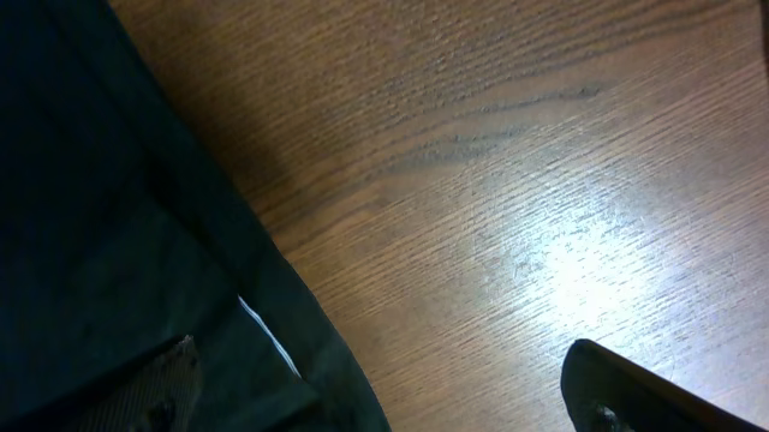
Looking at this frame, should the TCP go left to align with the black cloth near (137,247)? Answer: yes
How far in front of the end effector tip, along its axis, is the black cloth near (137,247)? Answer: 0.063 meters
